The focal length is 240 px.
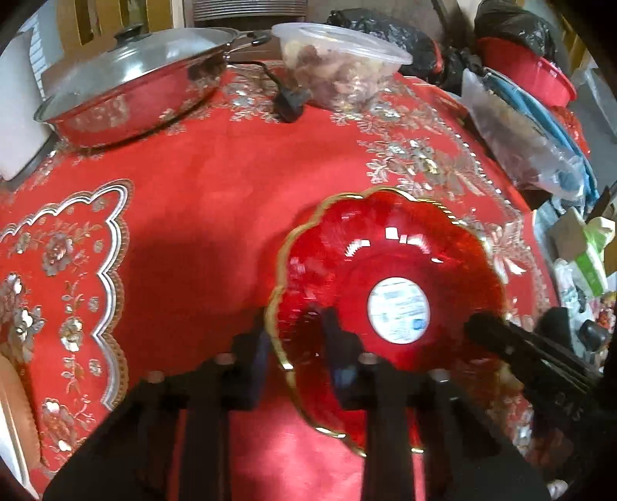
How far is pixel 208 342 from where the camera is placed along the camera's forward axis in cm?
11.4

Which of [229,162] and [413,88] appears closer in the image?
[229,162]

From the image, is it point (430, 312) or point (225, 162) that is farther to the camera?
point (225, 162)

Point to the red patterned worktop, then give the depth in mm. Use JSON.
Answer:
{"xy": [216, 162], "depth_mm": 173}

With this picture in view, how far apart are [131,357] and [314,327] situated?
0.11 meters

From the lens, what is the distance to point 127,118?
14.6 cm

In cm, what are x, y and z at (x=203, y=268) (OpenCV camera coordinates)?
(-5.5, 0.9, 13.3)

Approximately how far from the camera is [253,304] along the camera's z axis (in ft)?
0.41

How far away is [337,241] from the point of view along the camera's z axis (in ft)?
0.46

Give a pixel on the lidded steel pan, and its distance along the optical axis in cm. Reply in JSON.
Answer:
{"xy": [135, 89], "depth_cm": 12.1}

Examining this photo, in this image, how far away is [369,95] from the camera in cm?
21.6

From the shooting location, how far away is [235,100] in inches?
8.77

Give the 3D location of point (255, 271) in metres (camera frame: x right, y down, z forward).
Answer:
(-0.024, 0.011, 0.135)

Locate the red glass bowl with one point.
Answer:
(390, 269)

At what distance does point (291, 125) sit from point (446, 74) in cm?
60.3

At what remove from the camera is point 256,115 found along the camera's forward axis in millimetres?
210

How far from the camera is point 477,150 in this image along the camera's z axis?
254mm

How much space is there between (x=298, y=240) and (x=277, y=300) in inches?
1.32

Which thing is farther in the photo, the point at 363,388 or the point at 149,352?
the point at 149,352

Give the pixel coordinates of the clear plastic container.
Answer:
(339, 65)

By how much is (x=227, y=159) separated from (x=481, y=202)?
0.841ft
